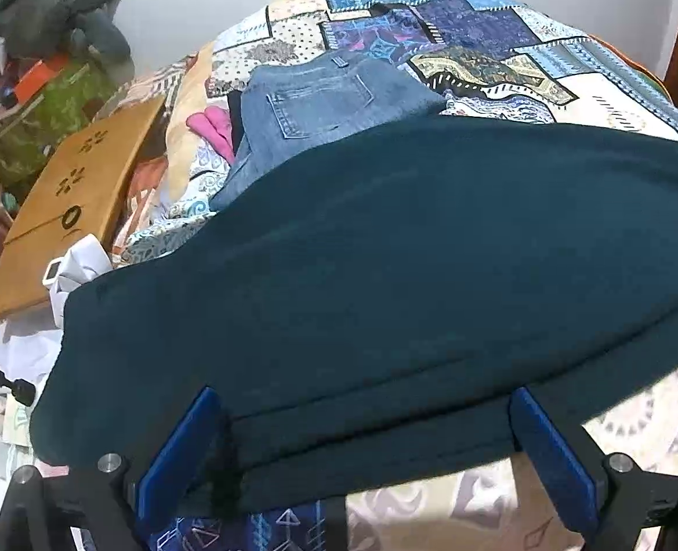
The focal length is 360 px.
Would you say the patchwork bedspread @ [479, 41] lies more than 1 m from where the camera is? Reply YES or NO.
NO
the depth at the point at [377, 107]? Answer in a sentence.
The distance from the camera to the point at [377, 107] is 0.328 m.
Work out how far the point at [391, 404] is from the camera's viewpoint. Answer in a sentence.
The distance from the camera to the point at [391, 404] comes out to 0.116 m.
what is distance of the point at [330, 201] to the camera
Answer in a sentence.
The distance between the lens and the point at [330, 201] is 0.220 m.
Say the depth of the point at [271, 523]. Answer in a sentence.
From the lens, the point at [271, 523] is about 0.110 m away.
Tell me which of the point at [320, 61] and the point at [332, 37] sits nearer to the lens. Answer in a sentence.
Between the point at [320, 61] and the point at [332, 37], the lens is nearest to the point at [320, 61].
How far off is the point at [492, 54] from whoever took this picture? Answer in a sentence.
The image puts the point at [492, 54] at a depth of 0.500 m.
